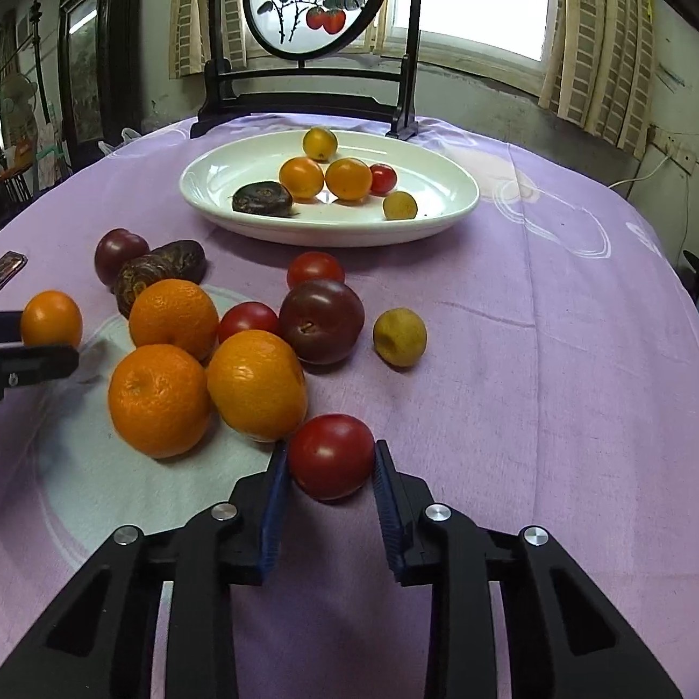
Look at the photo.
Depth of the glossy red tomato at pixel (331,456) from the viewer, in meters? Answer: Maybe 0.107 meters.
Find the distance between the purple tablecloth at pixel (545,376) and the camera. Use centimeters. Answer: It's 15.8 centimeters away.
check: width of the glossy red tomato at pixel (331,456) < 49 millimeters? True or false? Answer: true
